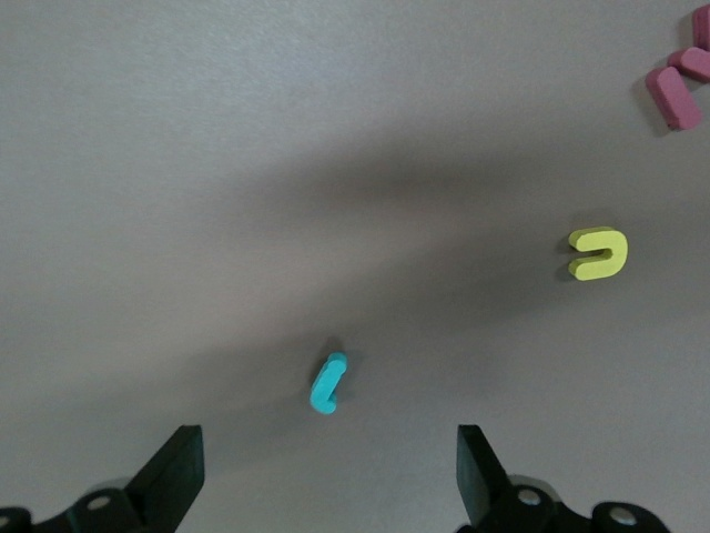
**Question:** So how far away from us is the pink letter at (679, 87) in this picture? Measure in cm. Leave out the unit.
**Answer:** 17.7

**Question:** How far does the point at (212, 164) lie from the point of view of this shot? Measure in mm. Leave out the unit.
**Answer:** 186

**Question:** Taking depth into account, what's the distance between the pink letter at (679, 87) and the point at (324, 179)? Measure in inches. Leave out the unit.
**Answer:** 6.0

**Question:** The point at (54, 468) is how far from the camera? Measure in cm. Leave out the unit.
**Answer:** 24.0

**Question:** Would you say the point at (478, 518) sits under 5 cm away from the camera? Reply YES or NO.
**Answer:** NO

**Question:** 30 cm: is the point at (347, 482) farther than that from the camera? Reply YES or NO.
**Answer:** NO

